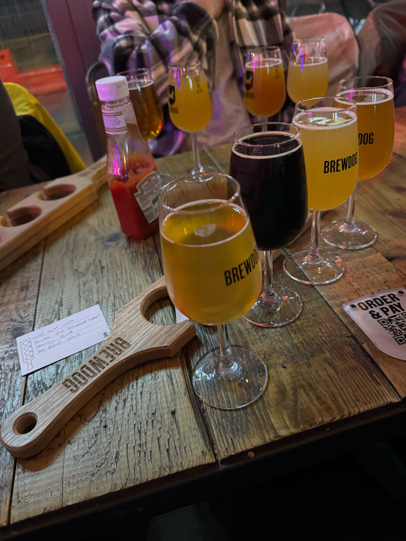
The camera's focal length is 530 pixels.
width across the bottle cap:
3cm
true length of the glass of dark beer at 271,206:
16cm
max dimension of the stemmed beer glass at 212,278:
16cm
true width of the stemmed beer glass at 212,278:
7cm
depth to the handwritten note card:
48cm
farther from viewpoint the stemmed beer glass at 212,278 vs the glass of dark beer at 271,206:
the glass of dark beer
